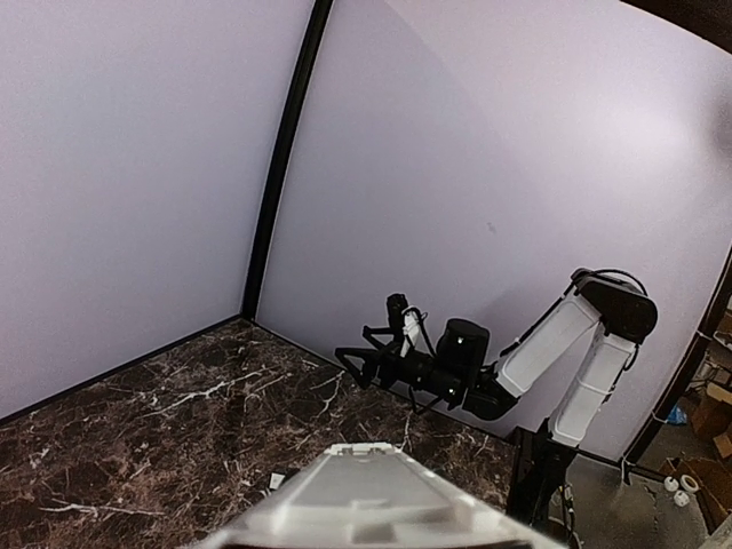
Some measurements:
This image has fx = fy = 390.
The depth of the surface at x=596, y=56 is 0.58 metres.
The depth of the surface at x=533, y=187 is 0.69 metres.
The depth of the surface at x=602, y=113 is 0.60 metres.
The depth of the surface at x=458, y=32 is 0.68 metres.
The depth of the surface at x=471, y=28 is 0.66 metres.
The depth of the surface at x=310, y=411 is 0.69 metres.
